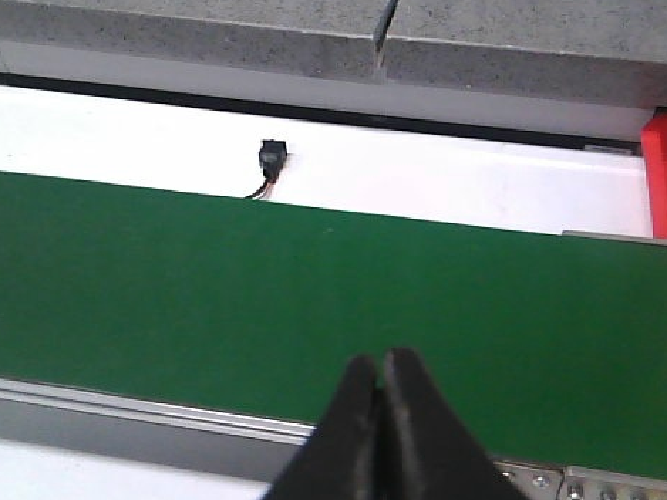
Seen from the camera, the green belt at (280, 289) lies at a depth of 39.4 centimetres.
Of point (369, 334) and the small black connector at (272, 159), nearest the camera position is point (369, 334).
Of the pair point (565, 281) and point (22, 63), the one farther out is point (22, 63).
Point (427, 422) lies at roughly 8.9 centimetres from the camera.
